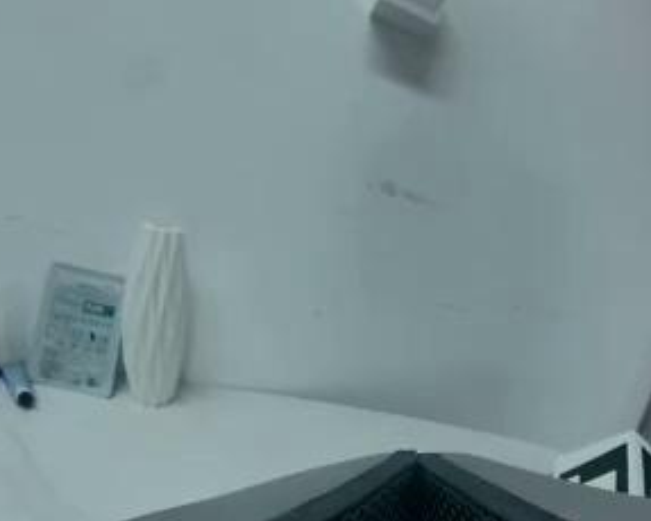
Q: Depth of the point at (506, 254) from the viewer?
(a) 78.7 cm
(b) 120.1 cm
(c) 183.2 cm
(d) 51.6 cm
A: d
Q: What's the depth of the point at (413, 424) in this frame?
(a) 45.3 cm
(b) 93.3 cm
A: a
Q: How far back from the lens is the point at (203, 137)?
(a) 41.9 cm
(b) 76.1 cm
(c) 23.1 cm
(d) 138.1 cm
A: a
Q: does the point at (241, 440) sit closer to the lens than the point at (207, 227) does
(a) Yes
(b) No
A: a
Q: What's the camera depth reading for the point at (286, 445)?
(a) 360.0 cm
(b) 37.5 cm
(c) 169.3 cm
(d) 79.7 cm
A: b
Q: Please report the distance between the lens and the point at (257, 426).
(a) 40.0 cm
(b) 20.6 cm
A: a
